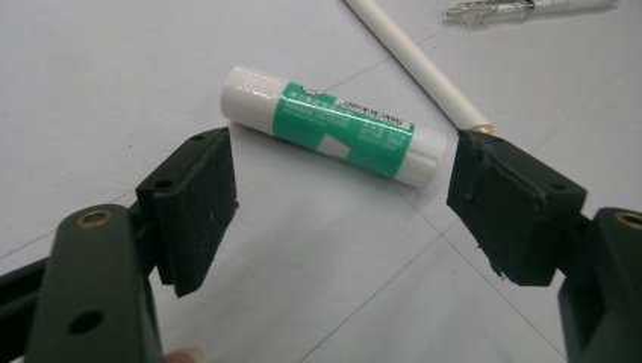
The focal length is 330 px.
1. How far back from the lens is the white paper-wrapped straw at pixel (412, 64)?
18.1 centimetres
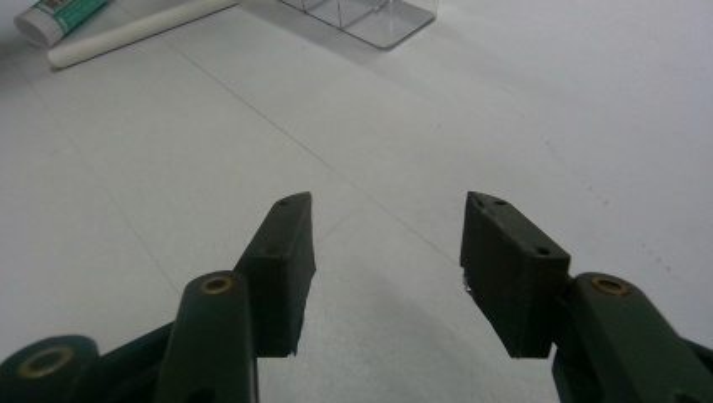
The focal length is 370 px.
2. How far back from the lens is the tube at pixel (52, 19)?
27.7 centimetres
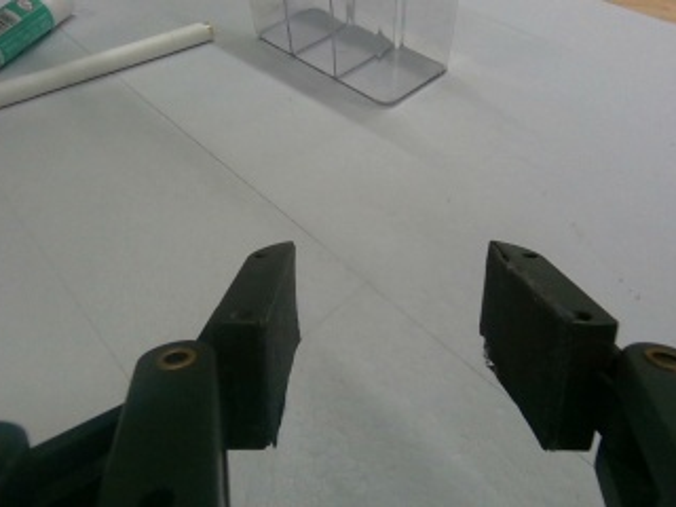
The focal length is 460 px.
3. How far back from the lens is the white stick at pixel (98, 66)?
29.1 centimetres
